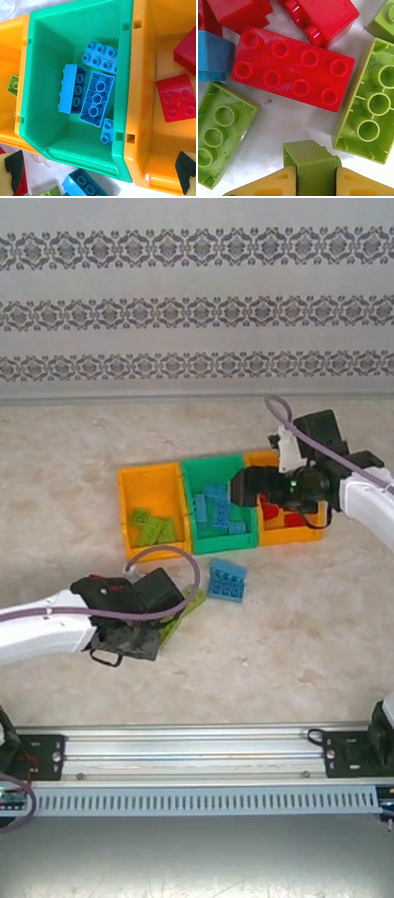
The separation between the fingertips and the lime lego at x=309, y=156 measures 1.4 cm.
